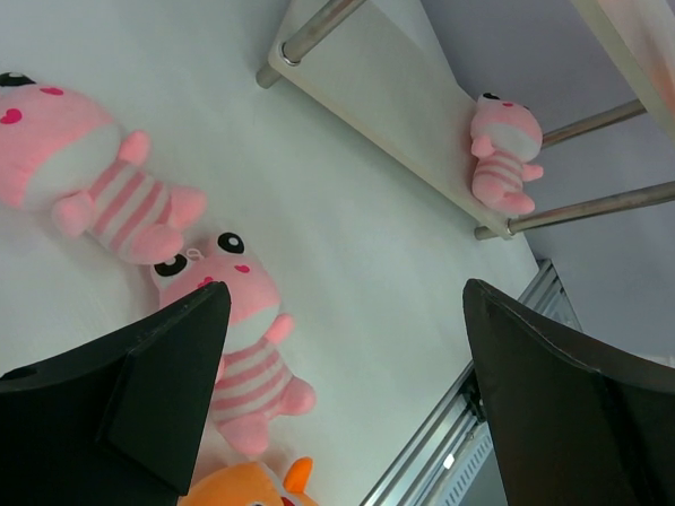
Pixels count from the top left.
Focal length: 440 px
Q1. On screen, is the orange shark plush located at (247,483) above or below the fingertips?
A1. below

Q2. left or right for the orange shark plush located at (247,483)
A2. left

